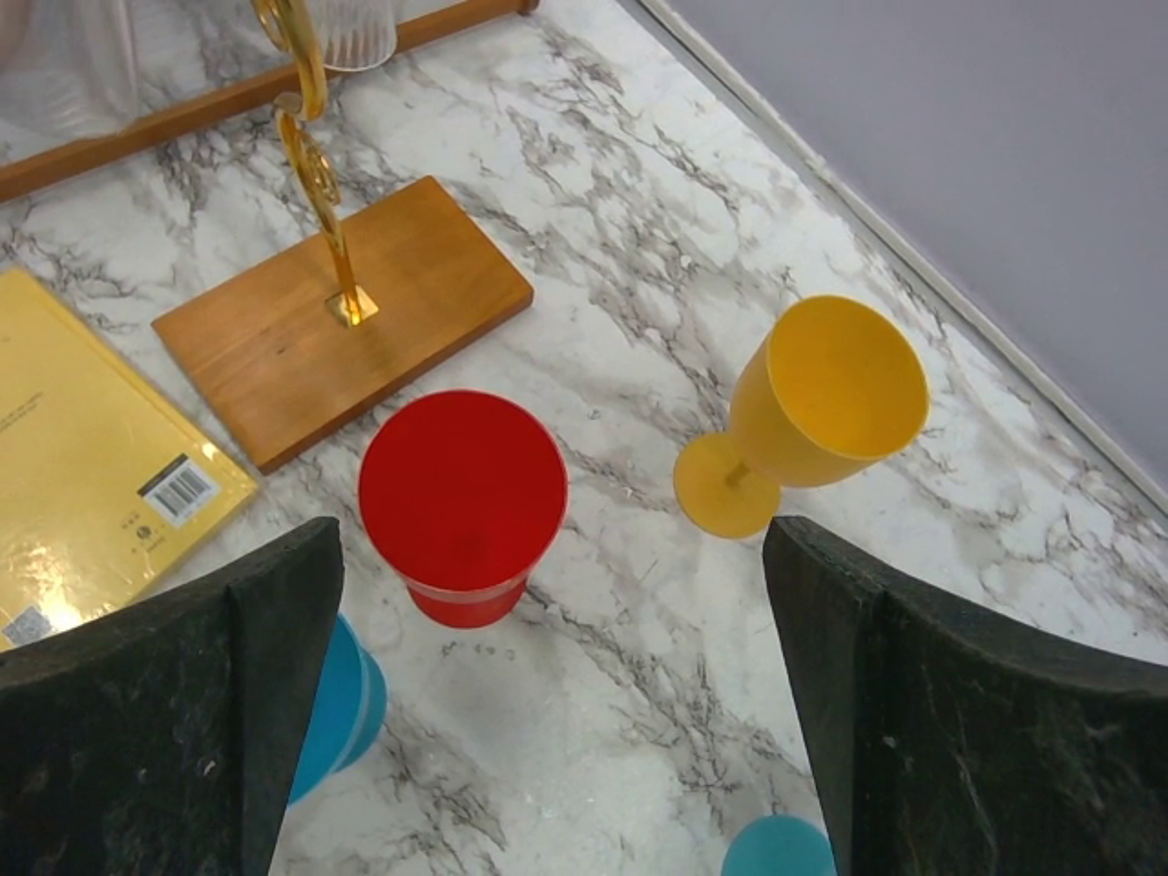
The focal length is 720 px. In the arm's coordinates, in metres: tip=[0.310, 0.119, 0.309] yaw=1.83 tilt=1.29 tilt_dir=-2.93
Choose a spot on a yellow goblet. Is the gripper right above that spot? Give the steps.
Yellow goblet: pixel (833, 391)
Where the gripper would land: (482, 673)
Offset right in the picture ≈ 0.174 m
Offset up in the picture ≈ 0.132 m
Picture right, in the arm's axes = (cos(yaw), sin(yaw)) = (cos(1.83), sin(1.83)) = (-0.256, 0.967)
Picture up, in the arm's axes = (-sin(yaw), cos(yaw)) = (-0.967, -0.256)
Move = offset right × picture right + offset up × picture up = 0.174 × (-0.256, 0.967) + 0.132 × (-0.967, -0.256) = (-0.172, 0.134) m
New position = tip + move = (0.310, 0.119) + (-0.172, 0.134) = (0.138, 0.253) m
Length of the move = √((-0.172)² + 0.134²) = 0.218 m
Lined up (within 0.02 m)? 0.218 ≥ 0.02, so no
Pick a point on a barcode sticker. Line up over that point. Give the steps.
Barcode sticker: pixel (179, 488)
Where the gripper would land: (482, 673)
Offset right in the picture ≈ -0.178 m
Offset up in the picture ≈ 0.098 m
Picture right, in the arm's axes = (cos(yaw), sin(yaw)) = (cos(1.83), sin(1.83)) = (-0.256, 0.967)
Picture up, in the arm's axes = (-sin(yaw), cos(yaw)) = (-0.967, -0.256)
Move = offset right × picture right + offset up × picture up = -0.178 × (-0.256, 0.967) + 0.098 × (-0.967, -0.256) = (-0.049, -0.197) m
New position = tip + move = (0.310, 0.119) + (-0.049, -0.197) = (0.261, -0.078) m
Length of the move = √((-0.049)² + (-0.197)²) = 0.203 m
Already lined up (within 0.02 m)? 0.203 ≥ 0.02, so no
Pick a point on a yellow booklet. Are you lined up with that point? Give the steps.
Yellow booklet: pixel (115, 484)
Where the gripper would land: (482, 673)
Offset right in the picture ≈ -0.213 m
Offset up in the picture ≈ 0.099 m
Picture right, in the arm's axes = (cos(yaw), sin(yaw)) = (cos(1.83), sin(1.83)) = (-0.256, 0.967)
Picture up, in the arm's axes = (-sin(yaw), cos(yaw)) = (-0.967, -0.256)
Move = offset right × picture right + offset up × picture up = -0.213 × (-0.256, 0.967) + 0.099 × (-0.967, -0.256) = (-0.041, -0.231) m
New position = tip + move = (0.310, 0.119) + (-0.041, -0.231) = (0.269, -0.112) m
Length of the move = √((-0.041)² + (-0.231)²) = 0.235 m
Lined up (within 0.02 m)? 0.235 ≥ 0.02, so no
